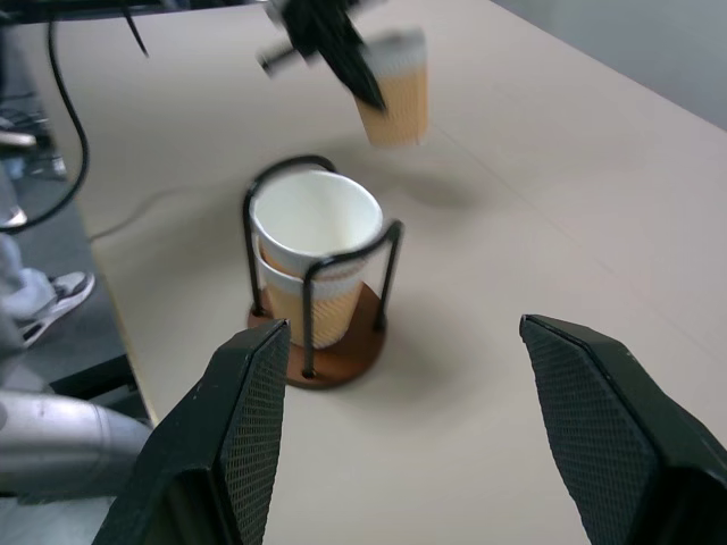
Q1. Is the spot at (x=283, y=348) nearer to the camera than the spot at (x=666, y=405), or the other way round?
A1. the spot at (x=666, y=405)

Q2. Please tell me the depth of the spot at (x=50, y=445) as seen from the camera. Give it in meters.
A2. 0.395m

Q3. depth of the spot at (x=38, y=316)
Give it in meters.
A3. 1.084m

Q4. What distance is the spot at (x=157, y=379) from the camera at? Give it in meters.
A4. 0.294m

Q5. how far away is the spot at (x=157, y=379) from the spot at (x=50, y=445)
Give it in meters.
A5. 0.194m

